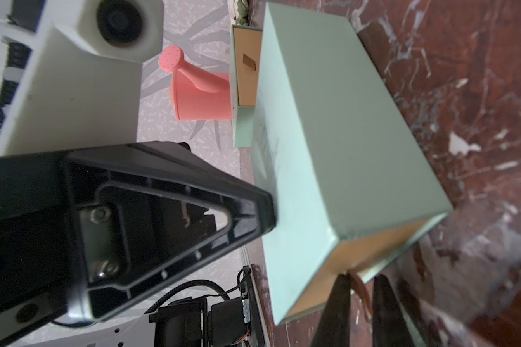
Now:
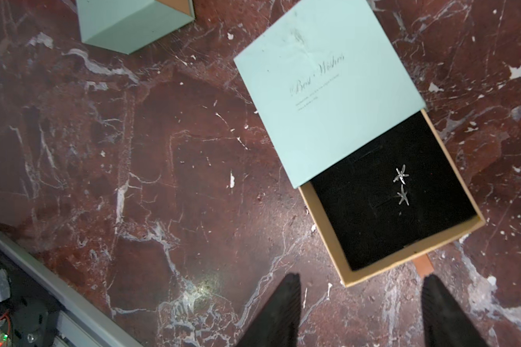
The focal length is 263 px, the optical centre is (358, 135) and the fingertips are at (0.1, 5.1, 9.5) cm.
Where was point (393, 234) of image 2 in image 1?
out of view
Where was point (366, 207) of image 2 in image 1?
out of view
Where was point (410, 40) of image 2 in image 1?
[405, 54]
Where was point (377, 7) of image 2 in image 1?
[362, 24]
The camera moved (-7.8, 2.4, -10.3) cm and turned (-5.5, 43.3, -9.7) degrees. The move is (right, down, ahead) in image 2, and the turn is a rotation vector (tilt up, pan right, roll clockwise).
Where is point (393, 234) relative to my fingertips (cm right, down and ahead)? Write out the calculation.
In image 1: out of view, so can't triangulate
Depth by eye ≈ 16.0 cm
Right of the camera ≈ 2.1 cm
Down from the camera ≈ 5.6 cm
From the fingertips = (right, down, depth) − fingertips = (2.1, 5.6, 16.0) − (0.1, 5.1, 9.5) = (2.0, 0.5, 6.5) cm
Between the fingers? no
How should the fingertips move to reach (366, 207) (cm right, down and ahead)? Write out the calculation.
In image 1: out of view, so can't triangulate
Depth by eye ≈ 16.5 cm
Right of the camera ≈ 0.5 cm
Down from the camera ≈ 4.2 cm
From the fingertips = (right, down, depth) − fingertips = (0.5, 4.2, 16.5) − (0.1, 5.1, 9.5) = (0.4, -0.9, 7.0) cm
Between the fingers? no
